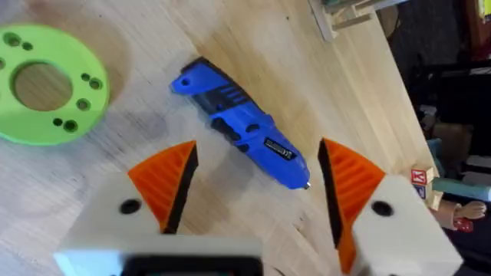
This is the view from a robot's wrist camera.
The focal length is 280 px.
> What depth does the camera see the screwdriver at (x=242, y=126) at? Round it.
Looks like 28 cm.
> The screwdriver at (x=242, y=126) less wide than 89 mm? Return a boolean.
True
